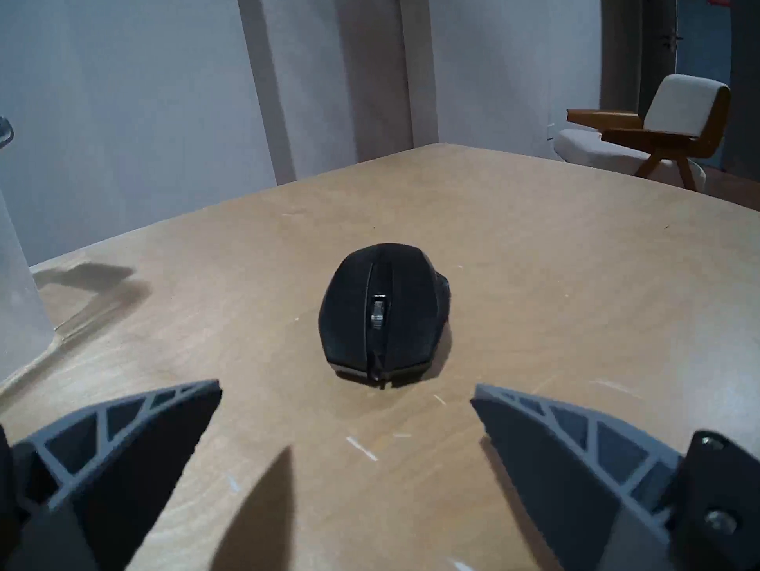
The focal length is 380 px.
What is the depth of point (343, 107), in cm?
161.4
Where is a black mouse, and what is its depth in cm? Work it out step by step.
Position in the image: (384, 311)
Opposite edges: (324, 296), (443, 326)
Size in the image = sqrt((443 - 324)**2 + (326 - 296)**2) = 123 px
True size ~ 6.0 cm
Distance from the camera = focal length * true size / size in the image = 380 * 6.0 / 123 = 18.5 cm
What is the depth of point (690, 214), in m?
0.285
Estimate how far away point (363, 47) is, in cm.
156.6
